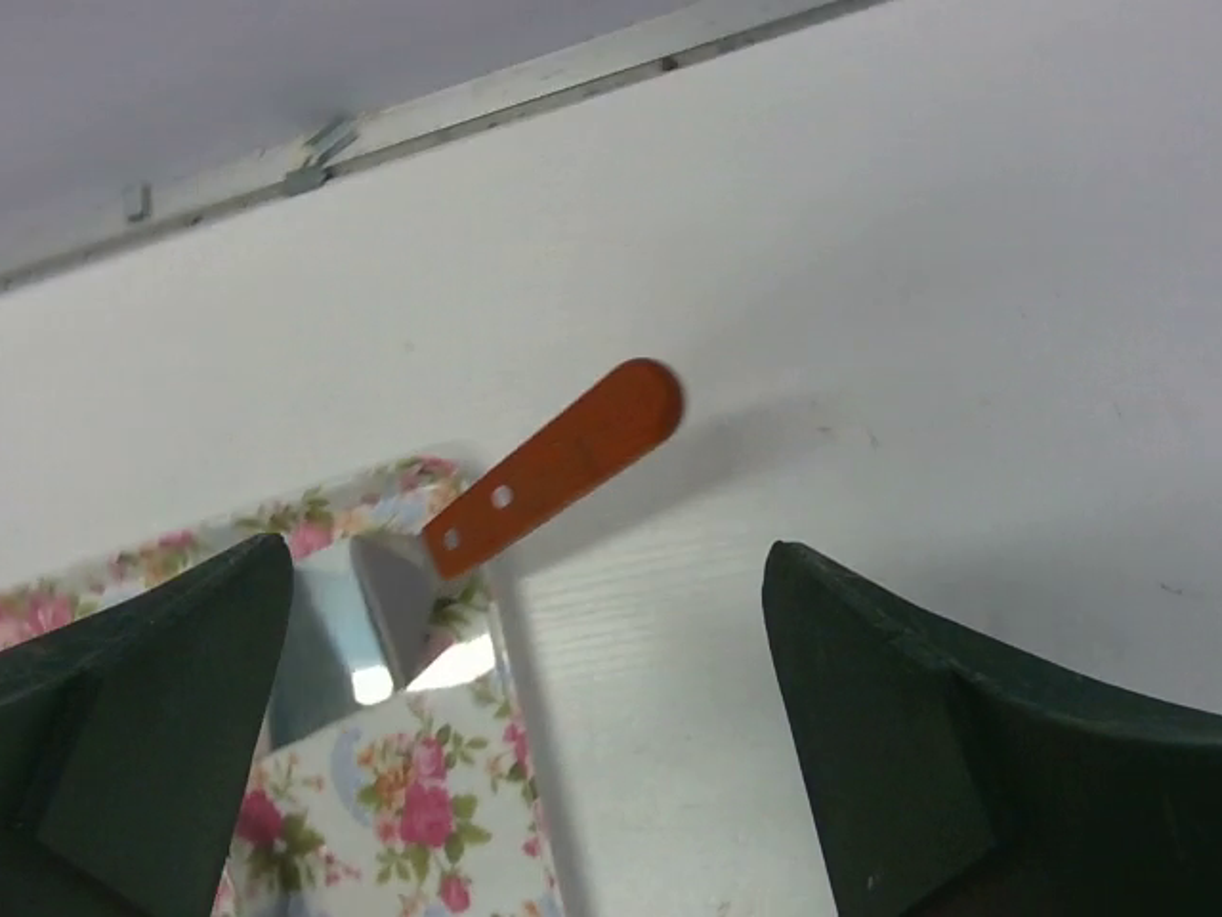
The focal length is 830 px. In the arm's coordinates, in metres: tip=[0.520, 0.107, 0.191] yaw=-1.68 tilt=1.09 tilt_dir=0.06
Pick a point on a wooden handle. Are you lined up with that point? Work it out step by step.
Wooden handle: at (617, 421)
Going straight down, the gripper lands at: (673, 592)
Offset right in the picture ≈ -0.001 m
Offset up in the picture ≈ 0.045 m
Picture right, in the arm's axes = (cos(yaw), sin(yaw)) = (cos(-1.68), sin(-1.68)) = (-0.109, -0.994)
Picture up, in the arm's axes = (-sin(yaw), cos(yaw)) = (0.994, -0.109)
Move = offset right × picture right + offset up × picture up = -0.001 × (-0.109, -0.994) + 0.045 × (0.994, -0.109) = (0.045, -0.004) m
Target = tip + move = (0.520, 0.107) + (0.045, -0.004) = (0.565, 0.103) m
Length of the move = √(0.045² + (-0.004)²) = 0.045 m
Lined up (within 0.02 m)? 0.045 ≥ 0.02, so no
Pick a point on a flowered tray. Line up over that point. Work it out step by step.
Flowered tray: at (394, 810)
Going straight down, the gripper lands at: (673, 592)
Offset right in the picture ≈ -0.114 m
Offset up in the picture ≈ -0.086 m
Picture right, in the arm's axes = (cos(yaw), sin(yaw)) = (cos(-1.68), sin(-1.68)) = (-0.109, -0.994)
Picture up, in the arm's axes = (-sin(yaw), cos(yaw)) = (0.994, -0.109)
Move = offset right × picture right + offset up × picture up = -0.114 × (-0.109, -0.994) + (-0.086) × (0.994, -0.109) = (-0.073, 0.123) m
Target = tip + move = (0.520, 0.107) + (-0.073, 0.123) = (0.447, 0.230) m
Length of the move = √((-0.073)² + 0.123²) = 0.143 m
Lined up before the move (within 0.02 m)? 0.143 ≥ 0.02, so no
